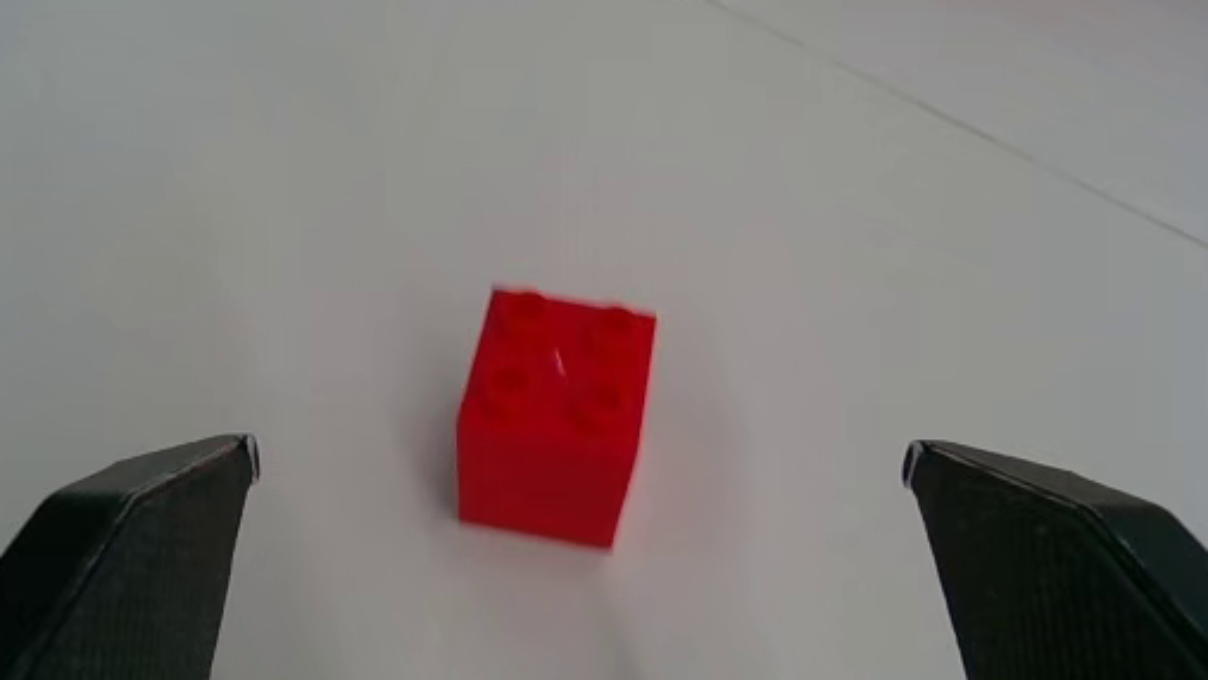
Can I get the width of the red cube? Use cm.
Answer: Approximately 3.0 centimeters.
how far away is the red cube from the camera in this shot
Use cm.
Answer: Approximately 15.9 centimeters.
